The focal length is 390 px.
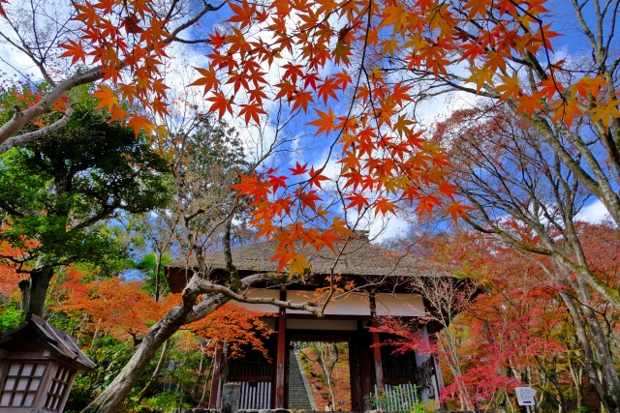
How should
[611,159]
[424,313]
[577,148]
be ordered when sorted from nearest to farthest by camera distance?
[611,159] < [577,148] < [424,313]

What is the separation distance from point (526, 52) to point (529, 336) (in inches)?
277

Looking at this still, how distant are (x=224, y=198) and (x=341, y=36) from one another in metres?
6.12

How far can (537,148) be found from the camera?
7793 millimetres

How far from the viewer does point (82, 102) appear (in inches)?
377

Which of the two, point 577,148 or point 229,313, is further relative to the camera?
point 229,313

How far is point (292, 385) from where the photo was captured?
1577cm

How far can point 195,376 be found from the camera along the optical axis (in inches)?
545

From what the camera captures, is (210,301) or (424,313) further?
(424,313)

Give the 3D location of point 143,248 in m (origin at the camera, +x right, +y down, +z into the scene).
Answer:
(-7.82, 1.96, 18.30)

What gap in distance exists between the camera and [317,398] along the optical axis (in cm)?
1548

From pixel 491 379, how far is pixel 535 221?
3375 millimetres

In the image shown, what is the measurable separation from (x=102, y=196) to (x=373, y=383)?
895 cm

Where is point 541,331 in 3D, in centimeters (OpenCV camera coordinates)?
(725, 392, 1219)

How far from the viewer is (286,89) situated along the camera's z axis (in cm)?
215

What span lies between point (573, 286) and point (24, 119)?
9526 mm

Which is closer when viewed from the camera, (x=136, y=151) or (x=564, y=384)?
(x=136, y=151)

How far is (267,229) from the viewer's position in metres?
1.91

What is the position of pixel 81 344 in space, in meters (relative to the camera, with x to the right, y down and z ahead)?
(-7.16, 4.35, 12.20)

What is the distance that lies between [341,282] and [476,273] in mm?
3393

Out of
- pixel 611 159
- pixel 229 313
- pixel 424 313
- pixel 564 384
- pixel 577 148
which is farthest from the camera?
pixel 564 384

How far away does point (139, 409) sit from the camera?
909 cm

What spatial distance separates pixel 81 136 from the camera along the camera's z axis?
962cm
